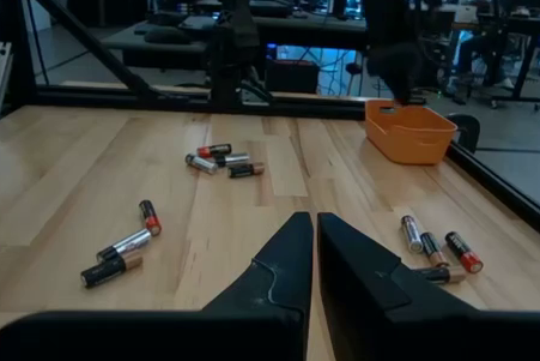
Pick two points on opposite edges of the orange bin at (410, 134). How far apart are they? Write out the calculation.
True size ≈ 13.2 cm
Opposite edges: (366, 127), (451, 142)
Size in pixels = √((451 - 366)² + (142 - 127)²) = 86 px
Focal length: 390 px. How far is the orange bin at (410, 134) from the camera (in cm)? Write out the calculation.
Distance from the camera = focal length · true size / size in pixels = 390 · 13.2 / 86 = 59.9 cm
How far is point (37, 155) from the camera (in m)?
0.513
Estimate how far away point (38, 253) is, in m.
0.339
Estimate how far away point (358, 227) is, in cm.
41.6
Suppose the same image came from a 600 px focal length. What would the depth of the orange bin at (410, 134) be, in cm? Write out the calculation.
Distance from the camera = focal length · true size / size in pixels = 600 · 13.2 / 86 = 92.1 cm
